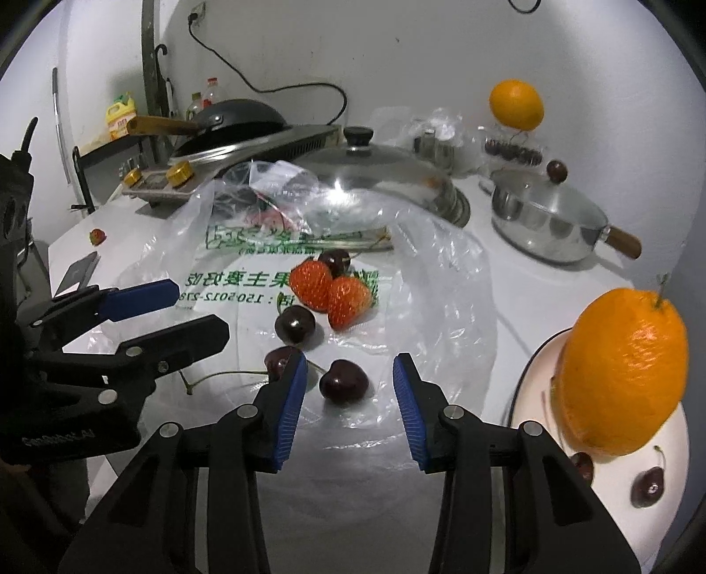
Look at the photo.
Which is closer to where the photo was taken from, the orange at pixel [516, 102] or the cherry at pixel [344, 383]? The cherry
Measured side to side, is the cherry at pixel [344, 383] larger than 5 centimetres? No
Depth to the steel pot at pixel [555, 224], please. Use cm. 21.2 centimetres
